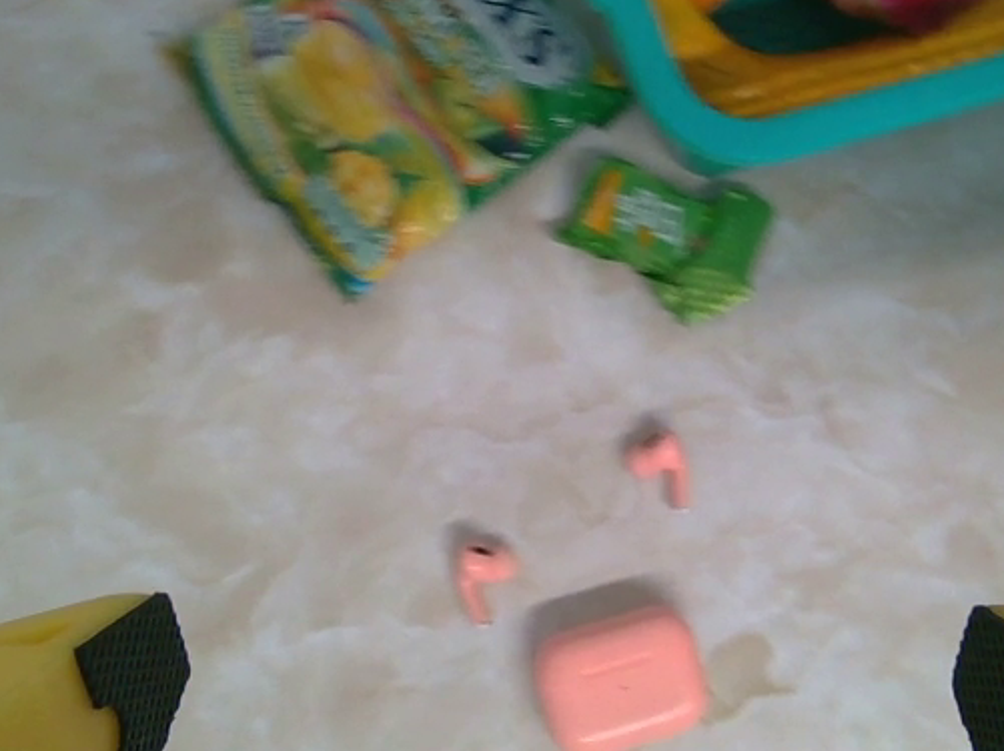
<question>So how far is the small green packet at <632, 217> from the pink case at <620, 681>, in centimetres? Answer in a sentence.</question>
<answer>Taking depth into account, the small green packet at <632, 217> and the pink case at <620, 681> are 17.3 cm apart.</answer>
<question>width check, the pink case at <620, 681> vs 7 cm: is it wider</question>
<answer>Nope</answer>
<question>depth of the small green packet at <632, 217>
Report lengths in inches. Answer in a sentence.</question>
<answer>The small green packet at <632, 217> lies at roughly 12.3 in from the camera.</answer>
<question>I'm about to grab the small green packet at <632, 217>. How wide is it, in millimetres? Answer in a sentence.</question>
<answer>A grasp on the small green packet at <632, 217> requires a jaw opening of about 50 mm.</answer>
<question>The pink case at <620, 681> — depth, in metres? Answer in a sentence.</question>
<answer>The pink case at <620, 681> lies at roughly 0.276 m from the camera.</answer>
